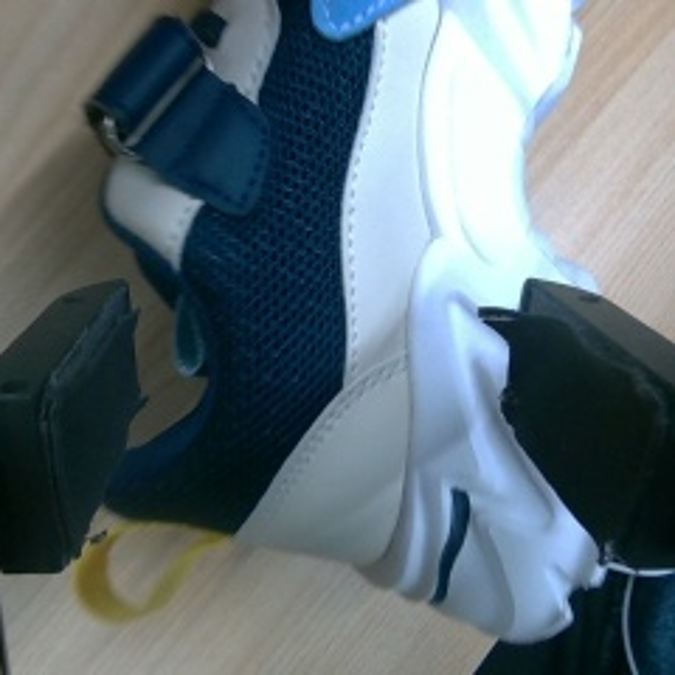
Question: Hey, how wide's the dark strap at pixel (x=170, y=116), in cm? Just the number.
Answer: 2

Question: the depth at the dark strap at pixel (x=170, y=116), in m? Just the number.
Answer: 0.11

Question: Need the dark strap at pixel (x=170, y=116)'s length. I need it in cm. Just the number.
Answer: 3

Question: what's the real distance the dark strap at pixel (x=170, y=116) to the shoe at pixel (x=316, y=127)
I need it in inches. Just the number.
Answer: 1

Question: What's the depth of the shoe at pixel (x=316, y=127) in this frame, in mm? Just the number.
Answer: 113

